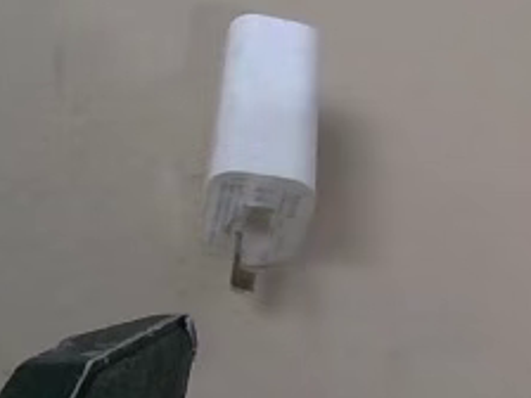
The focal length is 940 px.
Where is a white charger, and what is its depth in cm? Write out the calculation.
Location: (259, 195)
Edges: (253, 291), (274, 17)
Apparent size = √((274 − 253)² + (291 − 17)²) = 275 px
Physical size ≈ 6.8 cm
Depth = focal length × physical size ÷ apparent size = 940 × 6.8 ÷ 275 = 23.2 cm
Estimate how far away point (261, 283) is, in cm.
23.0
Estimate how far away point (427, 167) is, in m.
0.266
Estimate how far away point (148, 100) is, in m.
0.243
